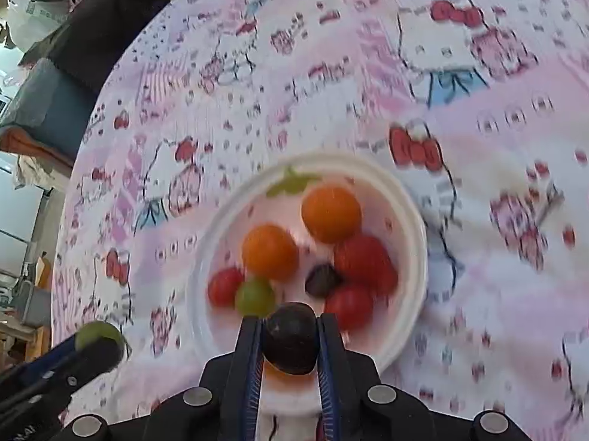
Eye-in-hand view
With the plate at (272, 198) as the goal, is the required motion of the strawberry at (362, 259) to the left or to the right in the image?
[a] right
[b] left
[b]
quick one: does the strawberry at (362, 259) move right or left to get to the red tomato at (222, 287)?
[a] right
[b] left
[b]
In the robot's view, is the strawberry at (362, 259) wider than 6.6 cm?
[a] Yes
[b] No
[b]
